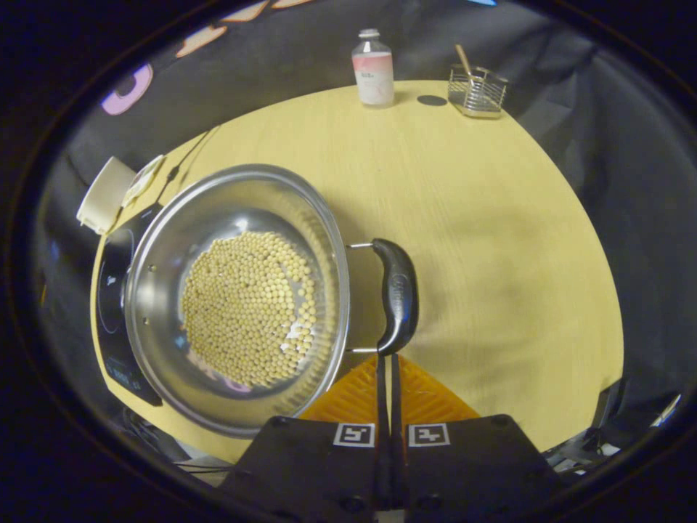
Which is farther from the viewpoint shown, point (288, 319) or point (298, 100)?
point (298, 100)

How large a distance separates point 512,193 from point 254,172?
282 mm

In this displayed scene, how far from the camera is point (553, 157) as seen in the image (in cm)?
46.9

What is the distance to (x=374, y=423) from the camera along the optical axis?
70mm

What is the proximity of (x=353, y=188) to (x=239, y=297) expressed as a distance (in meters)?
0.187

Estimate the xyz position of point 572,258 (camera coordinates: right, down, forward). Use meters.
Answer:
(0.244, -0.006, 0.168)

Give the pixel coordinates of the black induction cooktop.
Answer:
[111,305]

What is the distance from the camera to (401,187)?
0.245 meters

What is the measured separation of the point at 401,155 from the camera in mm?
265

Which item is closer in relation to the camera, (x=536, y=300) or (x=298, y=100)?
(x=536, y=300)

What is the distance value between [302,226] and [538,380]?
28.0 cm

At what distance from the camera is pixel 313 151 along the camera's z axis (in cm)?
30.1

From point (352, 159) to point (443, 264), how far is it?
0.191 m

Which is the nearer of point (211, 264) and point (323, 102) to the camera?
point (211, 264)

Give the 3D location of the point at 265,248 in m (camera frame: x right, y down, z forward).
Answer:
(-0.090, -0.016, 0.239)

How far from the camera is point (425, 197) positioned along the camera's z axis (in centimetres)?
23.3

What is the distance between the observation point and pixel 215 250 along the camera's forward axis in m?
0.256

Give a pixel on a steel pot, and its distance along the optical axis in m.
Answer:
(241,297), 0.229 m

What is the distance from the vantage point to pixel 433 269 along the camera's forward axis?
20.1cm
